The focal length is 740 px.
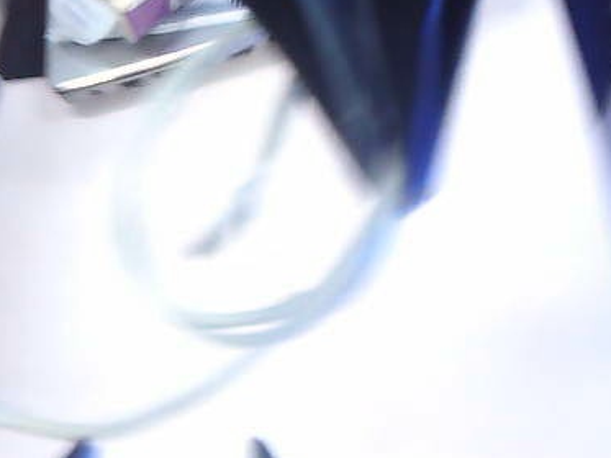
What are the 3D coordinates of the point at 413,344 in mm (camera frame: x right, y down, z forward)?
(43, 46, 309)

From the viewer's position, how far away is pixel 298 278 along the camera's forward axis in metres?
0.331

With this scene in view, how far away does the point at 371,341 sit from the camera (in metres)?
0.312

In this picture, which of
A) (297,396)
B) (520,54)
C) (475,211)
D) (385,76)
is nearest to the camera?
(385,76)

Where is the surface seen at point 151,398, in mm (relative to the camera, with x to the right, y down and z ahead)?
(-65, 71, 315)

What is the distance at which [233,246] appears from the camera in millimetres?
344

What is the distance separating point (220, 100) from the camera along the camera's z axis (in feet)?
1.271

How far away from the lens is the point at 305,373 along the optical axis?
12.21 inches

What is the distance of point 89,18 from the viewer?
1.205 feet

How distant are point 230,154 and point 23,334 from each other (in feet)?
0.426

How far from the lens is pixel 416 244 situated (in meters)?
0.330

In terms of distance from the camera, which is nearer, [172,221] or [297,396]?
[297,396]

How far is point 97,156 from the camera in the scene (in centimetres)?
38.4

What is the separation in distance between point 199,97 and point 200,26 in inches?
1.46

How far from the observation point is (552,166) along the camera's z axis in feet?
1.106

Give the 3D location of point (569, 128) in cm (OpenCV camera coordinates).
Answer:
(11.8, -4.6, 34.5)

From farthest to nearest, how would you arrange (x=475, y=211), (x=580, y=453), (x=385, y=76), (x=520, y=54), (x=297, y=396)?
(x=520, y=54) → (x=475, y=211) → (x=297, y=396) → (x=580, y=453) → (x=385, y=76)

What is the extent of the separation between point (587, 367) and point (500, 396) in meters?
0.034

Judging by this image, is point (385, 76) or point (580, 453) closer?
point (385, 76)

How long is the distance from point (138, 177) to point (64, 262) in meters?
0.056

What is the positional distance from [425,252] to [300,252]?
0.054m

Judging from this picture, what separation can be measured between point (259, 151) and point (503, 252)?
0.124 metres

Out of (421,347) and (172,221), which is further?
(172,221)
